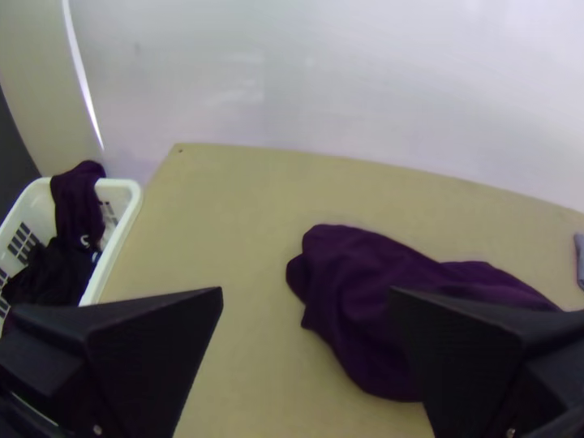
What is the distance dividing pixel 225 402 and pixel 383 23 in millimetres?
620

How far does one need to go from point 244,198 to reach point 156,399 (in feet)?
1.247

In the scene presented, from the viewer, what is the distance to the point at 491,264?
362mm

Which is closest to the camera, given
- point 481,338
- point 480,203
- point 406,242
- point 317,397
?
point 481,338

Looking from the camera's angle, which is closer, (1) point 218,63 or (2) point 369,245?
(2) point 369,245

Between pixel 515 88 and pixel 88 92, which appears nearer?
pixel 515 88

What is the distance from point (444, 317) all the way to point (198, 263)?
1.085 feet

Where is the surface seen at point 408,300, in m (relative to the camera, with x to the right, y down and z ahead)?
(0.041, 0.028, 0.089)

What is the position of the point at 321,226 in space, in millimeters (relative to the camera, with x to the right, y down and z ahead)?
(38, 10, 358)

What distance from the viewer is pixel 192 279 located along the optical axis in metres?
0.336

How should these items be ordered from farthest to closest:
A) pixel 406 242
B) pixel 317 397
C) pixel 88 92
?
pixel 88 92 > pixel 406 242 > pixel 317 397

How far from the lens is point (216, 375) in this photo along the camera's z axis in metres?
0.261

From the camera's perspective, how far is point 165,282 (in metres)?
0.329

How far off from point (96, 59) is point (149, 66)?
18.2cm

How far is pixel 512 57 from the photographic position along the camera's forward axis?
36.8 cm

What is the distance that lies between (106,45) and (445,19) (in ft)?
2.432

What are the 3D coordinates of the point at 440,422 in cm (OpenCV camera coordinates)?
(4.5, 6.3, 6.0)

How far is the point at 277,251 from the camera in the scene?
368 millimetres

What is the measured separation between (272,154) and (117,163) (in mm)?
583

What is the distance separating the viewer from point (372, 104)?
1.740ft

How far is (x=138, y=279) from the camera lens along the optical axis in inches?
12.95

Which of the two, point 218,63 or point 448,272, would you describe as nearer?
point 448,272

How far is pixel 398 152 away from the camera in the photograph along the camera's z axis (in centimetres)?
60.8
